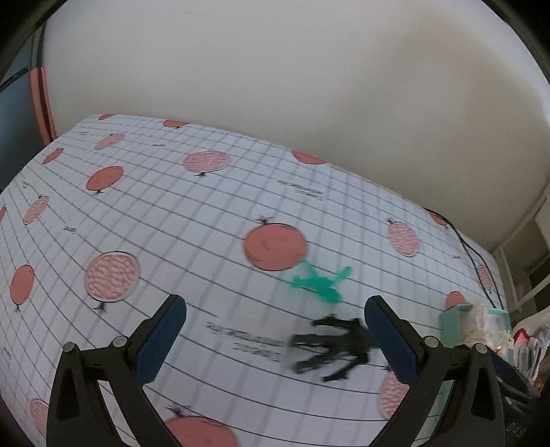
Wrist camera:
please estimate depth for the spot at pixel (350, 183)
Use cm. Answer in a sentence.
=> The spot at pixel (350, 183) is at a depth of 32.6 centimeters.
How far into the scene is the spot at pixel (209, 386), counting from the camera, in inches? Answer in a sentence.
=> The camera is separated from the spot at pixel (209, 386) by 5.2 inches.
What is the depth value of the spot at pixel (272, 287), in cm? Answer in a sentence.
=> The distance between the lens and the spot at pixel (272, 287) is 19.7 centimeters.
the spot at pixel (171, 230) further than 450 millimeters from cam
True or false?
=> False.
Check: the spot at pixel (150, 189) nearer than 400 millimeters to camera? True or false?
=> True.
